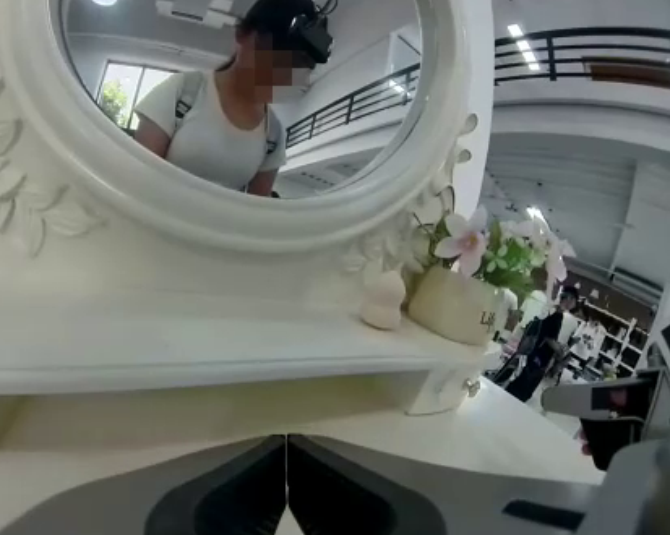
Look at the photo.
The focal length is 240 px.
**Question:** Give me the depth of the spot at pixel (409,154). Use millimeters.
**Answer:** around 303 millimeters

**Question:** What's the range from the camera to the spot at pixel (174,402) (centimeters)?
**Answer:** around 15.9 centimeters

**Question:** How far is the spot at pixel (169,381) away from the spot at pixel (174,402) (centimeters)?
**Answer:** around 11.0 centimeters

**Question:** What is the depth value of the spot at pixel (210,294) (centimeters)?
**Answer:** around 19.8 centimeters

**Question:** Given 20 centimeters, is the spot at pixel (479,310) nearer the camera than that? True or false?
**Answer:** false

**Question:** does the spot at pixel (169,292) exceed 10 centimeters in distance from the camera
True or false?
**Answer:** true

